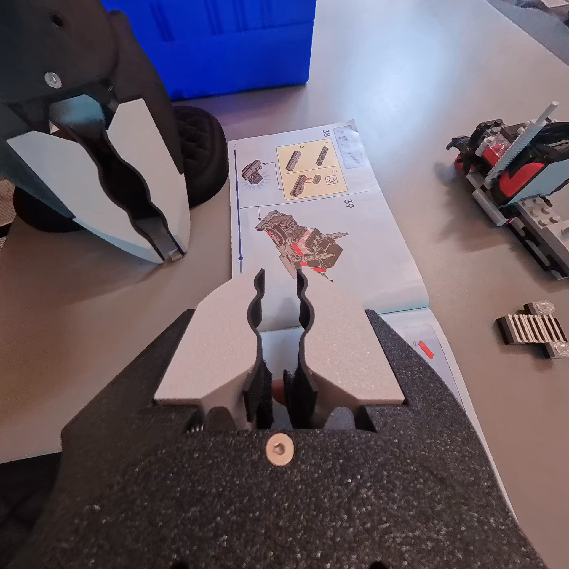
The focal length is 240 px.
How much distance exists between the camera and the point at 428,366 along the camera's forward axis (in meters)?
0.07

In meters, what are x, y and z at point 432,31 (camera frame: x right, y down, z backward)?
(0.187, -0.320, -0.302)

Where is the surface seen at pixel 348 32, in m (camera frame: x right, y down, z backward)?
(0.085, -0.333, -0.315)

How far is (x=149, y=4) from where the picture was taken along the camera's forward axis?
0.648ft

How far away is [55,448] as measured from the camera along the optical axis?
13.5cm

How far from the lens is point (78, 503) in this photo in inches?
1.78

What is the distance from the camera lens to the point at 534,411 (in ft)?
0.42

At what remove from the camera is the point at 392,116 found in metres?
0.24

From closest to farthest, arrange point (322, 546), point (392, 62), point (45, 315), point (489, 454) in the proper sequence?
point (322, 546), point (489, 454), point (45, 315), point (392, 62)

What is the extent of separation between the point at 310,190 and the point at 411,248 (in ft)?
0.31

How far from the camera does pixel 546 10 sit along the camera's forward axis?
303mm

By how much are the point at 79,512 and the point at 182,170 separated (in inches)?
6.36

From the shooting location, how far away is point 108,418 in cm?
5.9

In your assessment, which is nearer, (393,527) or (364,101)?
(393,527)

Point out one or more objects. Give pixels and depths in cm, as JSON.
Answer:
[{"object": "blue bin", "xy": [215, 46], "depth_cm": 22.9}, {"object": "small grey grille sub-assembly", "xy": [532, 334], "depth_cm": 13.5}, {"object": "booklet", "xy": [369, 246], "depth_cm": 17.6}]

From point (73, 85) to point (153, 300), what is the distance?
120mm

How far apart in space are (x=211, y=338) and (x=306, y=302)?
0.04 m

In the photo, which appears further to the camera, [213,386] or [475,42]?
[475,42]
